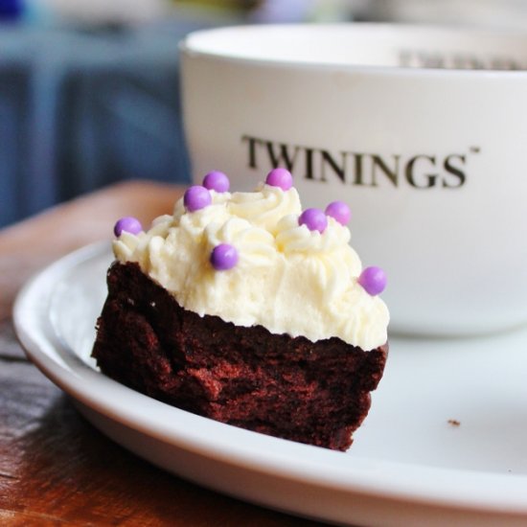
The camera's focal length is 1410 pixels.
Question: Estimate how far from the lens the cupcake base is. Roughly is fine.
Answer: About 289 millimetres from the camera.

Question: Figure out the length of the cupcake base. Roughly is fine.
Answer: 58 millimetres or so.

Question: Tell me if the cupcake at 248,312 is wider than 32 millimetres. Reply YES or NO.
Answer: YES

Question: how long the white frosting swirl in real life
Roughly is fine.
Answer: I make the white frosting swirl about 56 millimetres.

